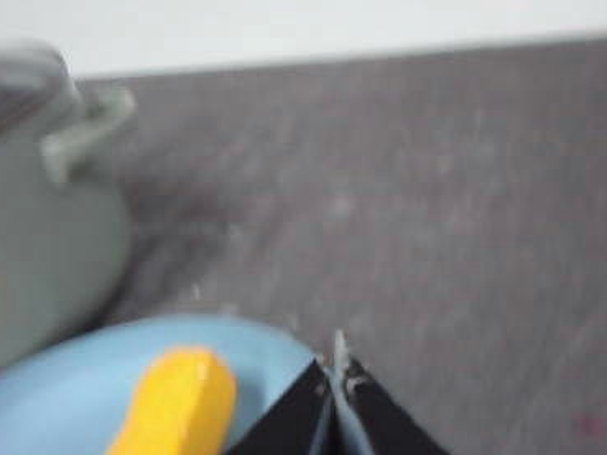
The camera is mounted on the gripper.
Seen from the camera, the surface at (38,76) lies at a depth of 44.2cm.
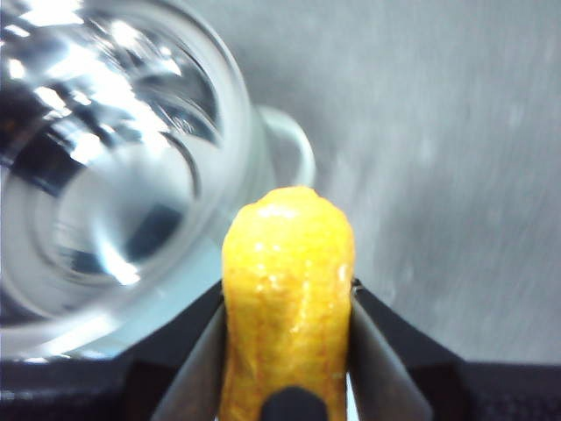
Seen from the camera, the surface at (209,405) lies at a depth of 10.2cm.
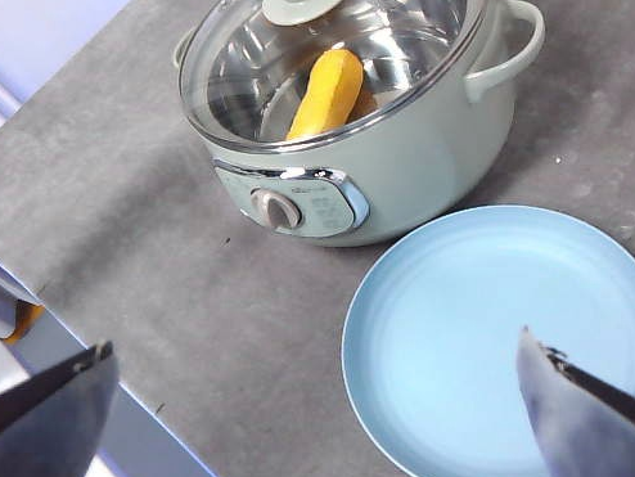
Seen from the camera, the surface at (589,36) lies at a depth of 50.2cm.
